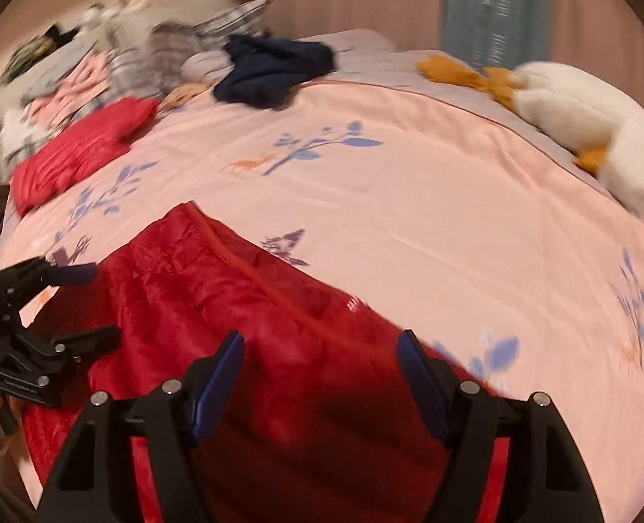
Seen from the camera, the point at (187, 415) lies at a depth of 6.2 cm.
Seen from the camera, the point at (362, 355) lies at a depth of 13.3 cm.
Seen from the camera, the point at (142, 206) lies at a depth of 32.5 cm.
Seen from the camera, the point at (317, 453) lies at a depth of 10.3 cm.
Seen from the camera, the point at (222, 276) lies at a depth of 16.4 cm.
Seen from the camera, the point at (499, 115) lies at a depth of 36.5 cm.
